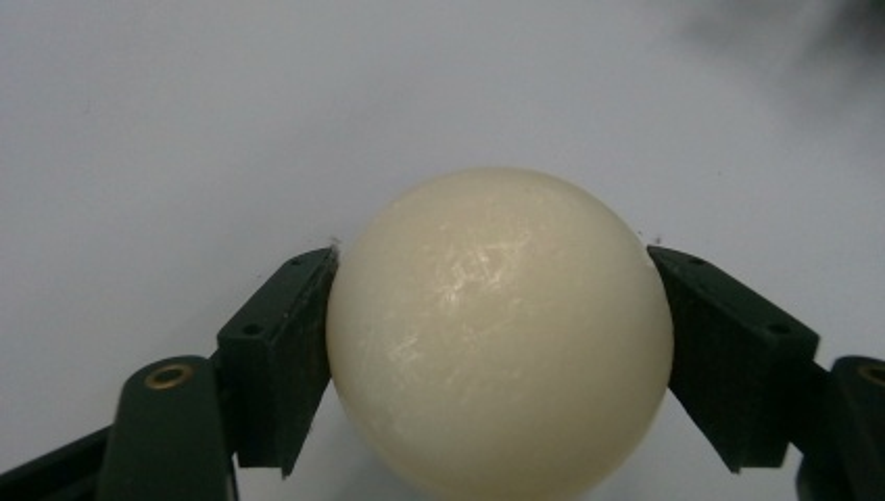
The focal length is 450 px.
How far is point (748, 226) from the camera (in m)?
0.162
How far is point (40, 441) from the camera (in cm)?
12.9
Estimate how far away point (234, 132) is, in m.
0.177
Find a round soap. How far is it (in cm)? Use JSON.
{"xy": [499, 326], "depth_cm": 7.2}
